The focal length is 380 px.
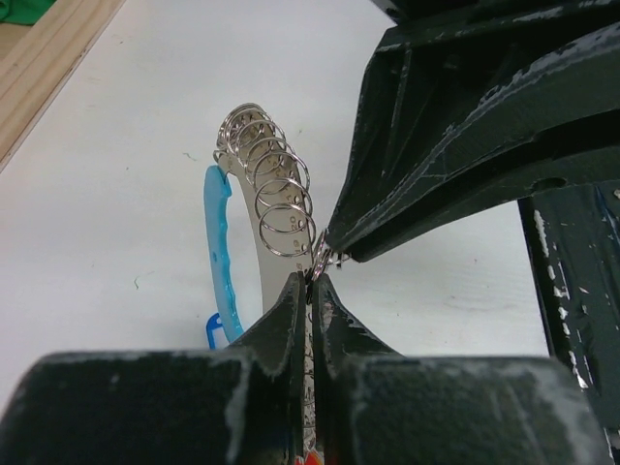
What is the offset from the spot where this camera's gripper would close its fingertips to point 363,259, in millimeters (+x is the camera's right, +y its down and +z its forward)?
(22, -8, 7)

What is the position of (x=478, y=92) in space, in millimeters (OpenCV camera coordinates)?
(47, -40, 108)

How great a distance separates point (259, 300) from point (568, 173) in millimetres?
219

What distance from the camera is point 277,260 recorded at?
15.3 centimetres

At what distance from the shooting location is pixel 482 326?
10.68 inches

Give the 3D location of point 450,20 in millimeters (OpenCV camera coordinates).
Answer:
(39, -61, 108)

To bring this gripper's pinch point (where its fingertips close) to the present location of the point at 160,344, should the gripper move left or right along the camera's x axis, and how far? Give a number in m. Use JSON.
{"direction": "left", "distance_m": 0.106}

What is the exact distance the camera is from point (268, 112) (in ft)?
1.302

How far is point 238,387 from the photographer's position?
0.032 m

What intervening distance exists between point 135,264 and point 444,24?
27.3 centimetres

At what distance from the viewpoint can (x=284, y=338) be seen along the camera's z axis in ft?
0.277

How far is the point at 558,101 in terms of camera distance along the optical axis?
8.3 centimetres

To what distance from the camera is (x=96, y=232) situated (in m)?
0.312

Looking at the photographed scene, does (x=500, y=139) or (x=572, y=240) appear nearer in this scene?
(x=500, y=139)

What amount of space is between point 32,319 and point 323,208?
234mm

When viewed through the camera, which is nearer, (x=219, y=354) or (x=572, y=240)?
(x=219, y=354)

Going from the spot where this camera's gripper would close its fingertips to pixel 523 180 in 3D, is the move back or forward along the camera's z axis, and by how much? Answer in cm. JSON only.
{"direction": "back", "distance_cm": 3.8}

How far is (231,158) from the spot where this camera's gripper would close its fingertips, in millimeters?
66

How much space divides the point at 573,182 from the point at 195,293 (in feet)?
0.815

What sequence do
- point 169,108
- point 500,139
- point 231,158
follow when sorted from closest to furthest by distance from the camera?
1. point 500,139
2. point 231,158
3. point 169,108

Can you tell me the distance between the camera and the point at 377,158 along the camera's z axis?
0.459 feet

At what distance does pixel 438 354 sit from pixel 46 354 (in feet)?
0.888

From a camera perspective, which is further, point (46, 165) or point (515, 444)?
point (46, 165)

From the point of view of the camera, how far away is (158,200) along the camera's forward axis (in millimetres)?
332

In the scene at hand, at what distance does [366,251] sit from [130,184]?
27.1 cm

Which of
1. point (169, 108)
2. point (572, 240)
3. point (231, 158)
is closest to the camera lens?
point (231, 158)

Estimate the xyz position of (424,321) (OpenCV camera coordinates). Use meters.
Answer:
(0.079, 0.065, 0.273)
